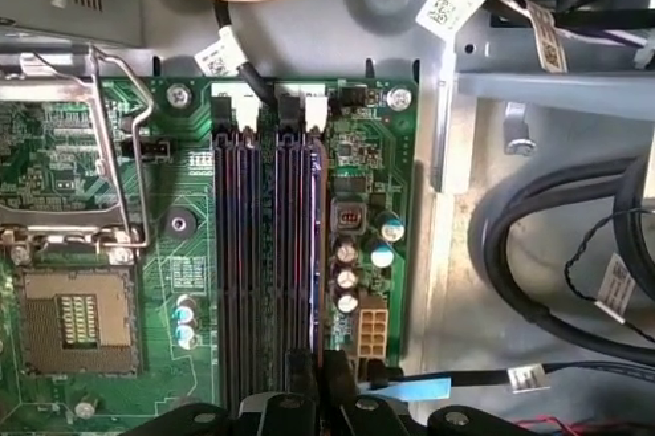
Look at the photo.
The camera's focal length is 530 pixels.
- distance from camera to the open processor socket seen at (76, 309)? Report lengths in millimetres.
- Around 188 millimetres.
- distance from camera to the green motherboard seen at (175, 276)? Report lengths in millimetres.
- Around 187 millimetres.
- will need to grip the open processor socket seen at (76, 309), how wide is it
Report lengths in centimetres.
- Around 4.0 centimetres.
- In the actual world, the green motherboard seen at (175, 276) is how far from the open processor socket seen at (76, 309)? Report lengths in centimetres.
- Around 3.8 centimetres.
